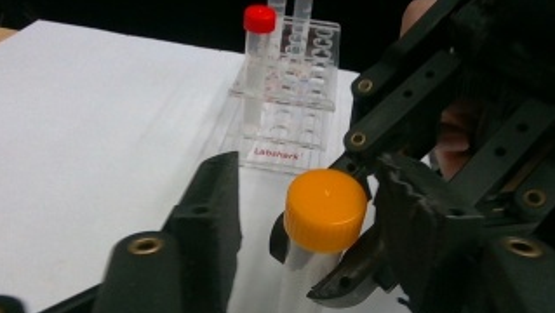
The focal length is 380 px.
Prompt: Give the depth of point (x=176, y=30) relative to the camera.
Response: 1046 mm

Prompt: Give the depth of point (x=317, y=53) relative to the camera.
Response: 346 mm

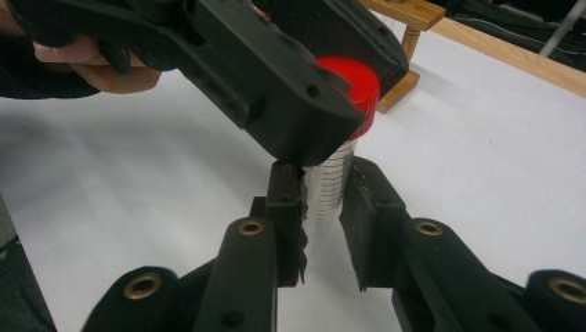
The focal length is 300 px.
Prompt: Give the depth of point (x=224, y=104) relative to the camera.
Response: 74 mm

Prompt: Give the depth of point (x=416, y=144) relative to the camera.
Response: 285 mm

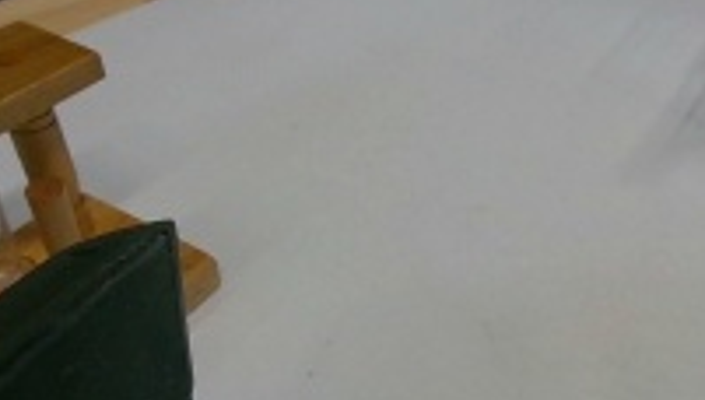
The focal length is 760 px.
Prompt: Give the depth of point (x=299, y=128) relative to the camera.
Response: 366 mm

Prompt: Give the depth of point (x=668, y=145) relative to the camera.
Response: 355 mm

